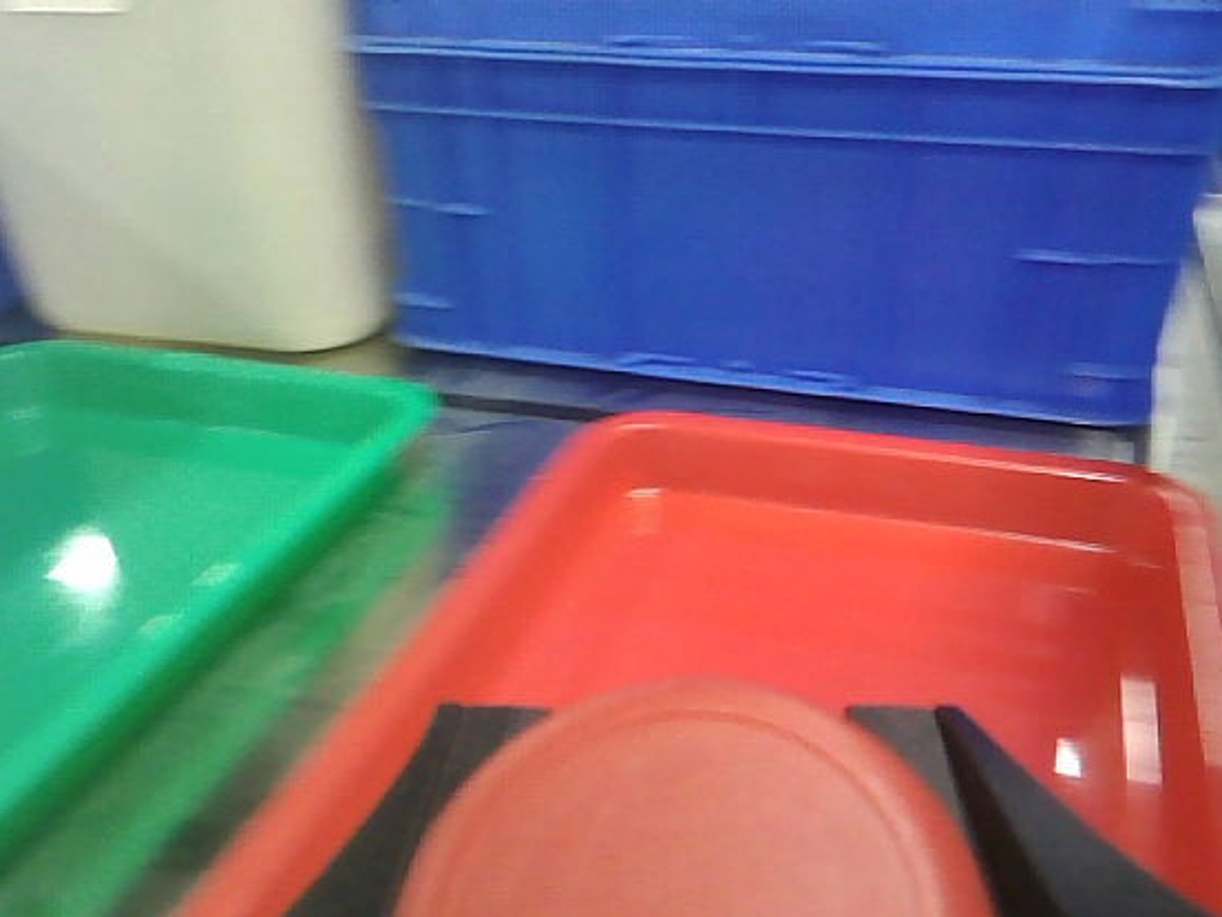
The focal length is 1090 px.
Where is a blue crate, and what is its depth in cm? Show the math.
Location: (951, 237)
Edges: (398, 218), (1184, 250)
Size in the image = sqrt((1184 - 398)^2 + (250 - 218)^2) = 787 px
Actual size: about 38.9 cm
Depth = focal length * actual size / size in the image = 1090 * 38.9 / 787 = 53.9 cm
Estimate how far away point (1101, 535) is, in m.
0.436
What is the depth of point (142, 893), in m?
0.313
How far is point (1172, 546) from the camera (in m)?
0.405
